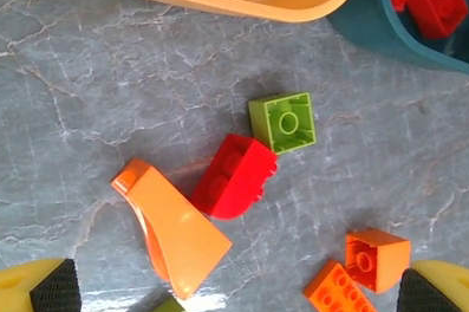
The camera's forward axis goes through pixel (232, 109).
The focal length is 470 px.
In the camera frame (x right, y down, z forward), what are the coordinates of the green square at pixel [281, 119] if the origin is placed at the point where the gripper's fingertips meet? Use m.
(0.028, -0.029, 0.186)
